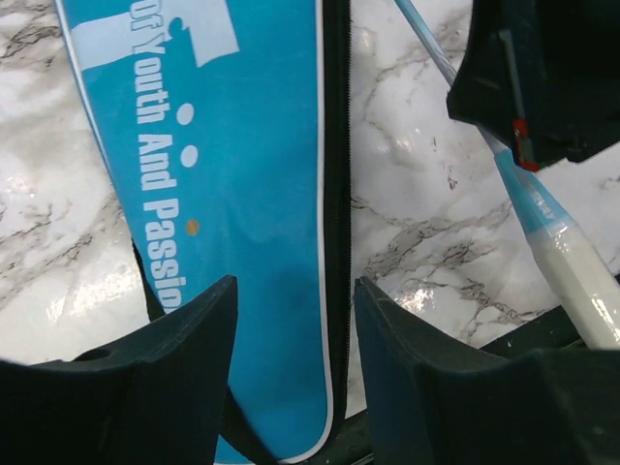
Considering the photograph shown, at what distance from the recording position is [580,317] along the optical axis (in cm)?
17.8

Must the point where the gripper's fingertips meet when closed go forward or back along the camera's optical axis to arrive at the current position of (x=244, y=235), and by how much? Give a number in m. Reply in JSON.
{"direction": "forward", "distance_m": 0.043}

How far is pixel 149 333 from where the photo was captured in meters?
0.089

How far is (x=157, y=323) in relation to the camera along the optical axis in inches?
3.82

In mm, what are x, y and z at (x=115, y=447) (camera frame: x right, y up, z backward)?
(-32, -34, -61)

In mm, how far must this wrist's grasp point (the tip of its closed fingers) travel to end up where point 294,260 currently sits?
40

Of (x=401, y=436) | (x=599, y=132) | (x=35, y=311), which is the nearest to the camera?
(x=401, y=436)

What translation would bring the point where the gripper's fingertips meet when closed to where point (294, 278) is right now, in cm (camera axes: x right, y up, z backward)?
(-0.3, -0.2, -3.9)

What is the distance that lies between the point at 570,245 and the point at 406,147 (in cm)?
11.9

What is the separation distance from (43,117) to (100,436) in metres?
0.250

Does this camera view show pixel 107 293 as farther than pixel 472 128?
No

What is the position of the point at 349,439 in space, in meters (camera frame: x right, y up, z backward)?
(0.023, -0.129, -0.240)

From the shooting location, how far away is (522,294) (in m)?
0.259

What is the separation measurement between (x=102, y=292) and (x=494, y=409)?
0.242 metres

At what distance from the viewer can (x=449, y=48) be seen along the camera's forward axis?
269mm

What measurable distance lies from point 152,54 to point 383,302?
0.186 metres

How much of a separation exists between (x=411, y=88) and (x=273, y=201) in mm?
143

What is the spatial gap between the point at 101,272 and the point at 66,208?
4.6cm

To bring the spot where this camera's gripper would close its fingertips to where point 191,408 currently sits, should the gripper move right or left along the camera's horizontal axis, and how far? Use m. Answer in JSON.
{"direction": "left", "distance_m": 0.023}

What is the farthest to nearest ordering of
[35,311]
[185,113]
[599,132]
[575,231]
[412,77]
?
[412,77]
[35,311]
[185,113]
[575,231]
[599,132]

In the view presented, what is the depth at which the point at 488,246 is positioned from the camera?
0.850 ft

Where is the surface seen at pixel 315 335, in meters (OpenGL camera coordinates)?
(0.001, -0.048, -0.187)

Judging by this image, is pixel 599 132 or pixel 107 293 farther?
pixel 107 293

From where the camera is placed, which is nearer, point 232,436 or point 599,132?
point 599,132

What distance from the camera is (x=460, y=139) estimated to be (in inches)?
10.37

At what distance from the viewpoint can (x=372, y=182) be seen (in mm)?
255

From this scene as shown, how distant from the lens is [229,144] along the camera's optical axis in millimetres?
194
